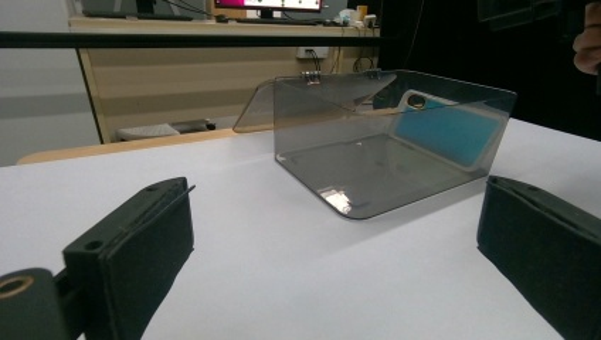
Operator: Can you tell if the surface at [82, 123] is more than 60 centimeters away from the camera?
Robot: Yep.
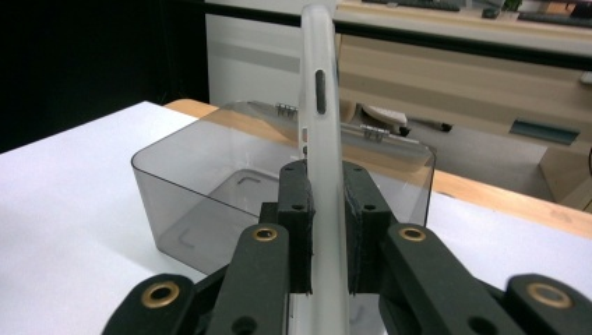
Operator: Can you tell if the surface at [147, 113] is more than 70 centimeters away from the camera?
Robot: Nope.
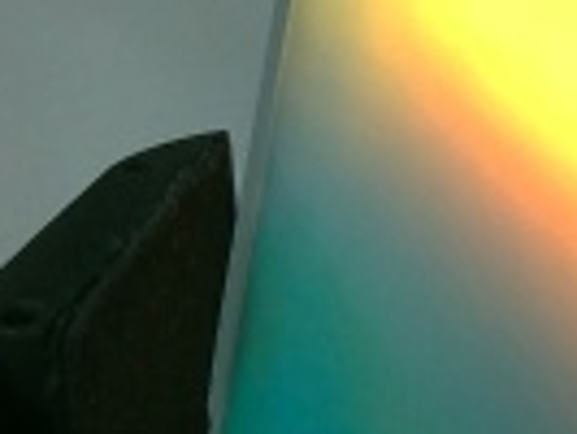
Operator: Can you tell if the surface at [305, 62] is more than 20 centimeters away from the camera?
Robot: Nope.
